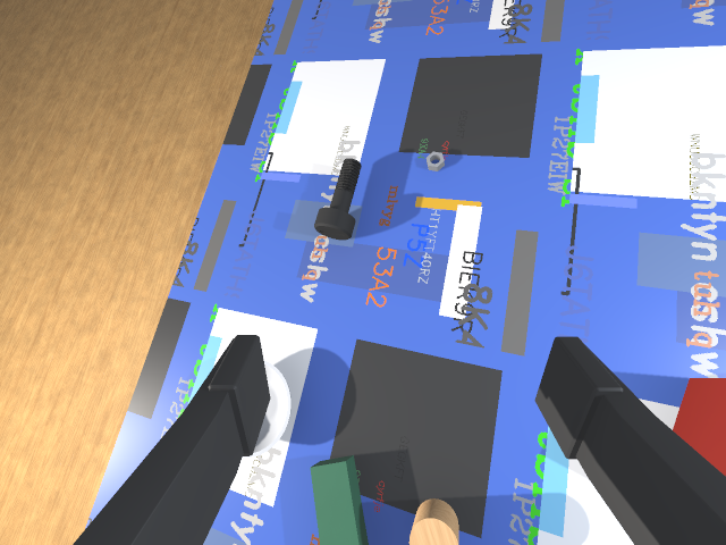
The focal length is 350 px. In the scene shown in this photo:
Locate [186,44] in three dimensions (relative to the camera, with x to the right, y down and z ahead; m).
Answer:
(-0.842, -1.086, 1.648)

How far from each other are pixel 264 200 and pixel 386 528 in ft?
1.10

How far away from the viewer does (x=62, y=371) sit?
1.29 meters

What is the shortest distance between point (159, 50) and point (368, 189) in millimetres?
1939

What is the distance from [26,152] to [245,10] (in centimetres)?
130.2

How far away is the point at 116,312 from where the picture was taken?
130.2 centimetres

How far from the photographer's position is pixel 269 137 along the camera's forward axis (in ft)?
1.37

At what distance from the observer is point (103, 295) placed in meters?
1.34

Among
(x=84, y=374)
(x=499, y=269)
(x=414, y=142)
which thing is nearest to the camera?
(x=499, y=269)

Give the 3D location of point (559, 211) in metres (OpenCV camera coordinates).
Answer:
(0.175, -0.054, 0.307)

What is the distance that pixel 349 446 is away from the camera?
0.973 ft

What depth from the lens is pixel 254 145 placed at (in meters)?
0.42

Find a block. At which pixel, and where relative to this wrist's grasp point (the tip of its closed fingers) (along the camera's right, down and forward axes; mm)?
(338,502), offset (-30, 151, 172)

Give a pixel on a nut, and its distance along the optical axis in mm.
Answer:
(435,157), 348 mm

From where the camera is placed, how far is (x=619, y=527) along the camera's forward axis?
238 mm

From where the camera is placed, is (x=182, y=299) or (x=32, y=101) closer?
(x=182, y=299)

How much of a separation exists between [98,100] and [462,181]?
209.8cm

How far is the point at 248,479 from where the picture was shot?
310 millimetres

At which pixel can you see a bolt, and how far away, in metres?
(338, 215), 0.322 metres

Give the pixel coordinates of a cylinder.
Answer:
(435, 525)

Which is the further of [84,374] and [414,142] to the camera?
[84,374]
